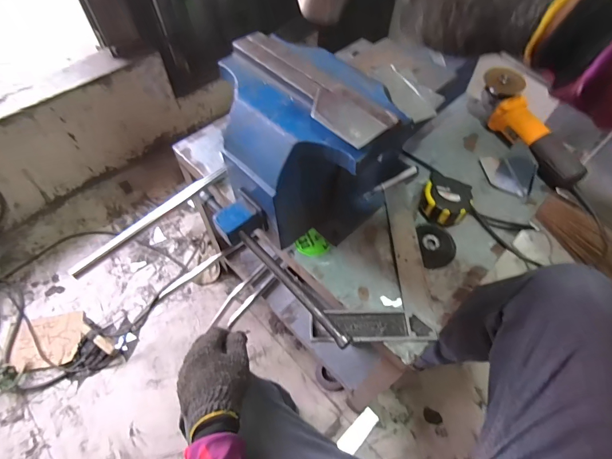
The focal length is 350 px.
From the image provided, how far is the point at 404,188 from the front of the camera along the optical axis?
66.6 centimetres

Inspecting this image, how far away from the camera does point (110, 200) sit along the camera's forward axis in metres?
1.30

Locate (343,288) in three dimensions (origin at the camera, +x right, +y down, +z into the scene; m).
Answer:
(0.060, 0.095, 0.572)

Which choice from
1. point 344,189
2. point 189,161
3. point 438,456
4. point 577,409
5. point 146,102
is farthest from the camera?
point 146,102

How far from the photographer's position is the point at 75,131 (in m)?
1.18

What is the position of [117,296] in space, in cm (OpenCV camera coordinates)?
(-59.1, 20.9, 110.8)

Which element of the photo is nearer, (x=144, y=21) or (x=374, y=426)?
(x=374, y=426)

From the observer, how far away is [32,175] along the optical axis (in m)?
1.18

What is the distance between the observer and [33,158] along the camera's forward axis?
114.1 centimetres

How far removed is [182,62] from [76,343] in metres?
1.04

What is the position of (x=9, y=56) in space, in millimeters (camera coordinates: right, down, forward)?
(-1190, -693, 1405)

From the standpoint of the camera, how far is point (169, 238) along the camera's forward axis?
123.1 cm

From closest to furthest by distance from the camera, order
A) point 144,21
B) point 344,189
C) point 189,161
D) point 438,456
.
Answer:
1. point 344,189
2. point 189,161
3. point 438,456
4. point 144,21

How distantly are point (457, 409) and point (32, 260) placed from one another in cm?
138.1

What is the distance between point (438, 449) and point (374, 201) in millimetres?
695

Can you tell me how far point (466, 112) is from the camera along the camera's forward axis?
80.2 centimetres

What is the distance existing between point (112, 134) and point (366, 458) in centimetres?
131.0

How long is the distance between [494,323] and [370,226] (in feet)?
0.82

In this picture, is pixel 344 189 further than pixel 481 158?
No

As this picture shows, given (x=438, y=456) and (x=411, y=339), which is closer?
(x=411, y=339)

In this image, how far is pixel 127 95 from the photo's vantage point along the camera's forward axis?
1.22 m

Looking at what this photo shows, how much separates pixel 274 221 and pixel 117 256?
2.984 ft

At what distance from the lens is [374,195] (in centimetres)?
65.8
